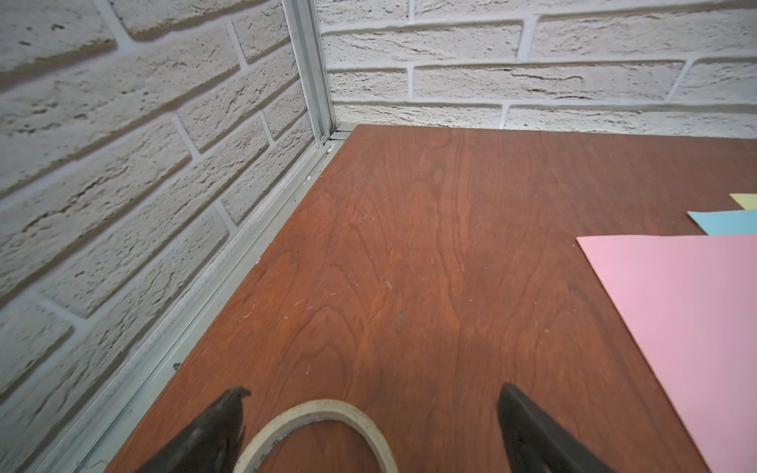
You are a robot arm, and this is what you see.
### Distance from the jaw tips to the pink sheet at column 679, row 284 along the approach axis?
0.098 meters

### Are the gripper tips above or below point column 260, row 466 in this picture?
Above

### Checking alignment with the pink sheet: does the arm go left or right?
Right

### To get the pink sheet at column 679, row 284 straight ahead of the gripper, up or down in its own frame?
Down

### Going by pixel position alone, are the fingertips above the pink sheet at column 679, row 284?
No

